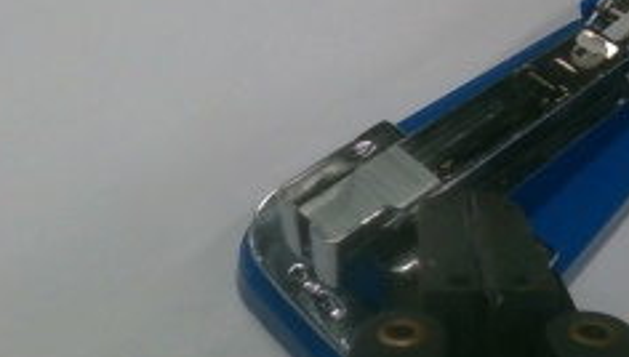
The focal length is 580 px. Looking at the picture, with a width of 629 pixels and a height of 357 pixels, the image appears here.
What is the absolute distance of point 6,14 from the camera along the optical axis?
0.673ft

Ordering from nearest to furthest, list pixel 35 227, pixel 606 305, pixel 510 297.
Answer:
pixel 510 297 < pixel 606 305 < pixel 35 227

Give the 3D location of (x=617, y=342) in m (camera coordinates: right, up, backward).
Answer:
(0.035, -0.019, -0.062)

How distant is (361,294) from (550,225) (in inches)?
2.07

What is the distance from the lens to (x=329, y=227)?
0.315 feet

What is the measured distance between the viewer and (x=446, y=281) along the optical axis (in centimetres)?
7.3

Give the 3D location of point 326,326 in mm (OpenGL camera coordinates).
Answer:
(2, -26, -103)

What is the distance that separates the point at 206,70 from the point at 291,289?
91mm

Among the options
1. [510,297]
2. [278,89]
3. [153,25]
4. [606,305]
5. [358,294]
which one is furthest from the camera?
[153,25]

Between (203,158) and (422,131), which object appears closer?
(422,131)

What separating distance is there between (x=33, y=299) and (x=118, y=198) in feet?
0.098

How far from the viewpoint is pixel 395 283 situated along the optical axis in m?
0.087

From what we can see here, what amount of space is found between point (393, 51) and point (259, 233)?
0.086 meters

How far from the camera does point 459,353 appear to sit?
0.236 ft

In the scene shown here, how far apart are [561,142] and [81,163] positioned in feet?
0.392

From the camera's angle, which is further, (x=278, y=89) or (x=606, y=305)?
(x=278, y=89)

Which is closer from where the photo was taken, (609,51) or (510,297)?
(510,297)

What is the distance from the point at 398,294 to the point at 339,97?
0.092 metres

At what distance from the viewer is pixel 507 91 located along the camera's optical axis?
0.396ft

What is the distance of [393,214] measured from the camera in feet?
0.297

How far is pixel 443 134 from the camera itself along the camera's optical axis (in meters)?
0.113

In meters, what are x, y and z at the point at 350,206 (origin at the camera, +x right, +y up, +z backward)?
(0.006, -0.005, -0.099)

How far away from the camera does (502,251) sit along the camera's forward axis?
0.078 meters
